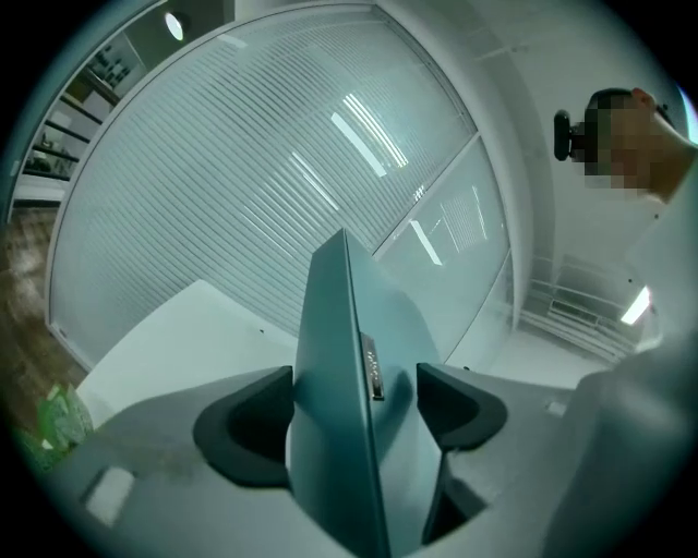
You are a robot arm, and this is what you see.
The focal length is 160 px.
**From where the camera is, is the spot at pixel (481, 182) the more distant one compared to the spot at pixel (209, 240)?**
yes

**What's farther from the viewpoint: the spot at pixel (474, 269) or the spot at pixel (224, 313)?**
spot at pixel (474, 269)

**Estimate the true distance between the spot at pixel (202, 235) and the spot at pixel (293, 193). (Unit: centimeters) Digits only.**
29.3

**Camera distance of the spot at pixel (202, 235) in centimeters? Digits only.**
35.9

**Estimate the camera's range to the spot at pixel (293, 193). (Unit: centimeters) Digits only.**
44.3

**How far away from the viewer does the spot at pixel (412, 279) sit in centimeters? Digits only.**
72.2

